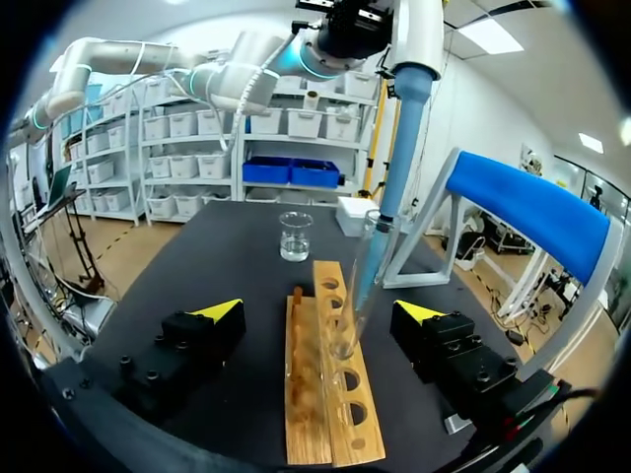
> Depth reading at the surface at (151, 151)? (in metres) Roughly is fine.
1.8 meters.
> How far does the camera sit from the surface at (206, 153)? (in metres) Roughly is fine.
Looks like 1.7 meters.
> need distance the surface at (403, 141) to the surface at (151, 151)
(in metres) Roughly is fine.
Looks like 3.0 meters.
